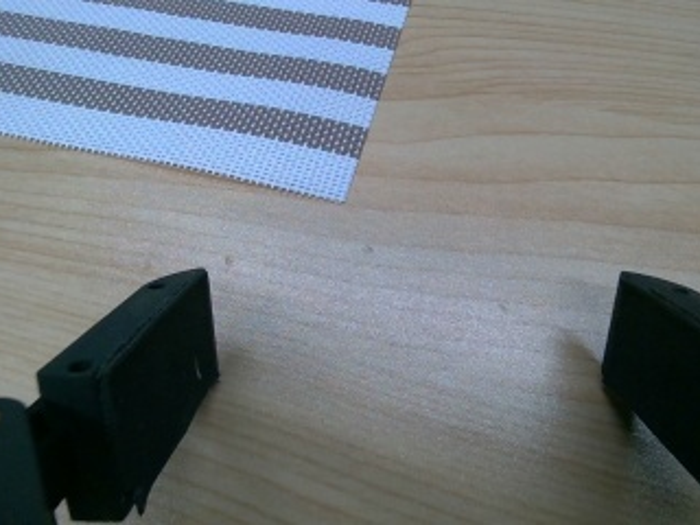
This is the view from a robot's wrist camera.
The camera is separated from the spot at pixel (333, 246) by 11.6 cm.
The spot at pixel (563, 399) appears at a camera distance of 9.8 cm.
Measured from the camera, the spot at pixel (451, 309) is 10.8 cm away.
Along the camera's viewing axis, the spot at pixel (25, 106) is 14.2 cm out.
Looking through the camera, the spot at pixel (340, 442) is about 9.5 cm away.
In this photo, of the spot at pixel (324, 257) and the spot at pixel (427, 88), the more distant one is the spot at pixel (427, 88).
